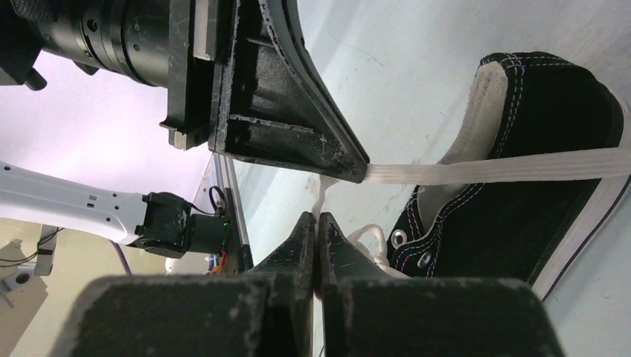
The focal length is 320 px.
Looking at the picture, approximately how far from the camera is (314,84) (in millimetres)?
168

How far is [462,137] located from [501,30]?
0.354 ft

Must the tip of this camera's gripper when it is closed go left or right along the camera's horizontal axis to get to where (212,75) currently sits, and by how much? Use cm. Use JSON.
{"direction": "left", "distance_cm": 5.6}

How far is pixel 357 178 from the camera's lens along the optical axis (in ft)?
0.599

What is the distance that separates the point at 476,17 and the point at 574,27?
0.068 meters

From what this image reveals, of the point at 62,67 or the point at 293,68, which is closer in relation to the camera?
the point at 293,68

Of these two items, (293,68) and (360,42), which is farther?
(360,42)

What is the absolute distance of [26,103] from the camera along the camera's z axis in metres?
0.606

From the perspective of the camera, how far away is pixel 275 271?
3.12 inches

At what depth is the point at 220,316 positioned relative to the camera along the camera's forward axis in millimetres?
32

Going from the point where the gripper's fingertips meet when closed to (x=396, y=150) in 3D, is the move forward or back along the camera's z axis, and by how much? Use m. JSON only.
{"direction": "forward", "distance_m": 0.110}

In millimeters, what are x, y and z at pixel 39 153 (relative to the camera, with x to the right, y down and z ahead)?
(-592, -54, 670)

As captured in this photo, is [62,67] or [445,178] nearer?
[445,178]

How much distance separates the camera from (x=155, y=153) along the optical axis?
753 mm

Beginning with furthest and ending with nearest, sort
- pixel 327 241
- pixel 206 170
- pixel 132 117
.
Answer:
pixel 206 170, pixel 132 117, pixel 327 241

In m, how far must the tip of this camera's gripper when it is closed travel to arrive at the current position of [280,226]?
0.264

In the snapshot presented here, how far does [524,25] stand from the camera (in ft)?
0.623

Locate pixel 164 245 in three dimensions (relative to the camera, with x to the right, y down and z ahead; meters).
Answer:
(-0.224, 0.096, 0.462)

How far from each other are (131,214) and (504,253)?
451 mm

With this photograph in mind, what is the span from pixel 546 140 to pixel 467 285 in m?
0.123

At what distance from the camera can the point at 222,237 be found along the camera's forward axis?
1.728 ft

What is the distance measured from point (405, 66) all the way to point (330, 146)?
141 mm

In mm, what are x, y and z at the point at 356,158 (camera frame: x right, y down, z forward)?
(21, -11, 178)

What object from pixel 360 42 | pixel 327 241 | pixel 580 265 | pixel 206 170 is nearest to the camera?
pixel 327 241

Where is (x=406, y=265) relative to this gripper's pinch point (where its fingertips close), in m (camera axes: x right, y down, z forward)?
(0.043, 0.023, 0.004)

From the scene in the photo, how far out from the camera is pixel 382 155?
0.895ft

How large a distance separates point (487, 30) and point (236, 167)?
19.36 inches
